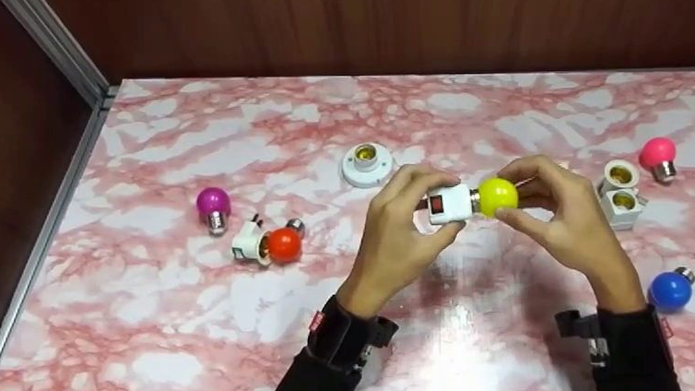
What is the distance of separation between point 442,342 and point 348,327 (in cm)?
18.3

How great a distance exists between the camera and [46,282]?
2.286 feet

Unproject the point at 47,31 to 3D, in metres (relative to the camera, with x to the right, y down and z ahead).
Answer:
(-0.449, -0.248, 0.805)

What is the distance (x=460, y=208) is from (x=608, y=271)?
0.507 feet

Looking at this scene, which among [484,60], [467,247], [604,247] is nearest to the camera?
[604,247]

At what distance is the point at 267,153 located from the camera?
2.522ft

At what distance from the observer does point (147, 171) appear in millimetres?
781

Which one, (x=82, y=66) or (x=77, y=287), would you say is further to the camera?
(x=82, y=66)

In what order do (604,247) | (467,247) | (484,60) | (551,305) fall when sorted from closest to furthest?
(604,247)
(551,305)
(467,247)
(484,60)

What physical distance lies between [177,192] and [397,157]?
0.328 metres

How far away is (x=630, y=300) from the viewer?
0.423 m

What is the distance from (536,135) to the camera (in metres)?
0.722

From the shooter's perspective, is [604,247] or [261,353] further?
[261,353]

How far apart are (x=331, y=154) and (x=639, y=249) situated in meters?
0.457

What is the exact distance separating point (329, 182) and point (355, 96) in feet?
0.564

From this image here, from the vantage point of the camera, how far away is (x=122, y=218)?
0.736 metres

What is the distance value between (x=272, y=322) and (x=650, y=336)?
0.425 metres

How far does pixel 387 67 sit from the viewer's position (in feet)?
2.753

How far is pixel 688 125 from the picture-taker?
2.288ft

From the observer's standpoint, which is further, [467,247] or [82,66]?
[82,66]

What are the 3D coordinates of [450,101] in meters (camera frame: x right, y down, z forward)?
(0.168, -0.154, 0.780)

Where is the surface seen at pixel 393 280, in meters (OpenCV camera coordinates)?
(0.045, 0.082, 0.464)

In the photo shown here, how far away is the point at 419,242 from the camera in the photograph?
18.51 inches
